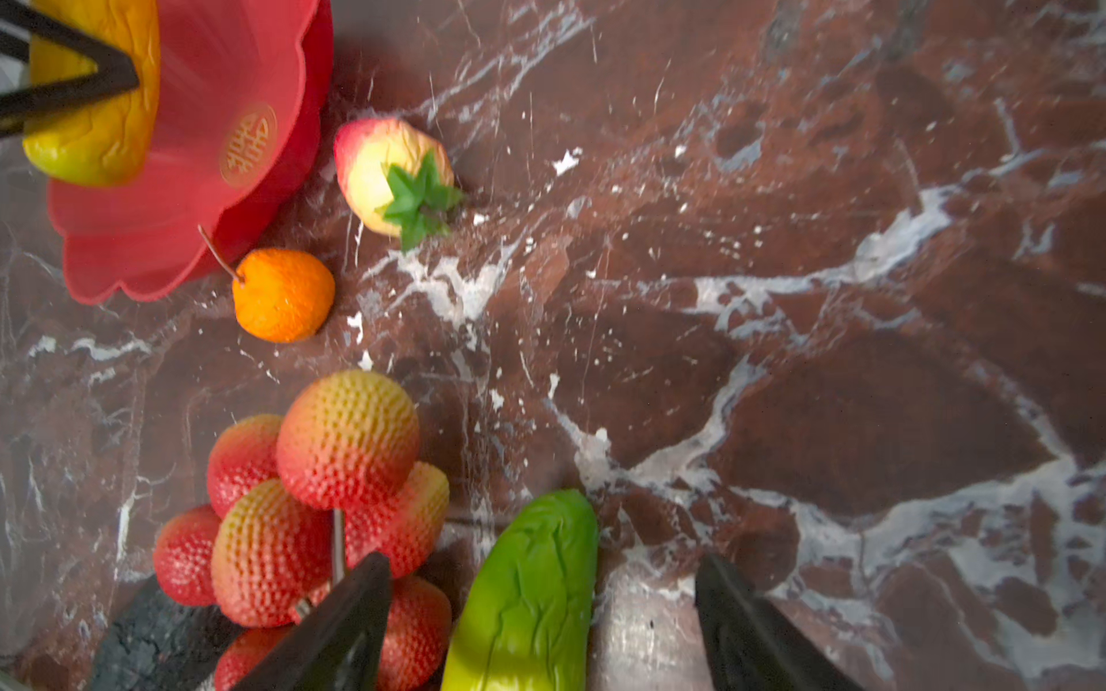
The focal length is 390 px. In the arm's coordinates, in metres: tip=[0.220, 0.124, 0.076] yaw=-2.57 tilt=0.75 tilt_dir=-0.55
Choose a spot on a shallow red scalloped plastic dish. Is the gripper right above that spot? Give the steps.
Shallow red scalloped plastic dish: pixel (247, 53)
Going straight down, the gripper lands at: (585, 525)
Gap right in the image ~ -0.251 m
Gap up in the image ~ 0.290 m
Image right, in the arm's axes = (cos(yaw), sin(yaw)) = (cos(-2.57), sin(-2.57)) = (-0.841, -0.541)
Image up, in the arm's axes = (-sin(yaw), cos(yaw)) = (0.541, -0.841)
Move = gap right * image right + gap up * image up = -0.251 * (-0.841, -0.541) + 0.290 * (0.541, -0.841) = (0.368, -0.108) m
Goal = tip + move = (0.220, 0.124) + (0.368, -0.108) = (0.588, 0.016) m
Distance to move = sqrt(0.368**2 + (-0.108)**2) = 0.384 m
Lined up (within 0.02 m)? 0.384 >= 0.02, so no
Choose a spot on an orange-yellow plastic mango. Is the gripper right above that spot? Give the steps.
Orange-yellow plastic mango: pixel (86, 145)
Going straight down, the gripper lands at: (585, 525)
Gap right in the image ~ -0.251 m
Gap up in the image ~ 0.172 m
Image right, in the arm's axes = (cos(yaw), sin(yaw)) = (cos(-2.57), sin(-2.57)) = (-0.841, -0.541)
Image up, in the arm's axes = (-sin(yaw), cos(yaw)) = (0.541, -0.841)
Move = gap right * image right + gap up * image up = -0.251 * (-0.841, -0.541) + 0.172 * (0.541, -0.841) = (0.304, -0.009) m
Goal = tip + move = (0.220, 0.124) + (0.304, -0.009) = (0.524, 0.115) m
Distance to move = sqrt(0.304**2 + (-0.009)**2) = 0.304 m
Lined up (within 0.02 m)? 0.304 >= 0.02, so no
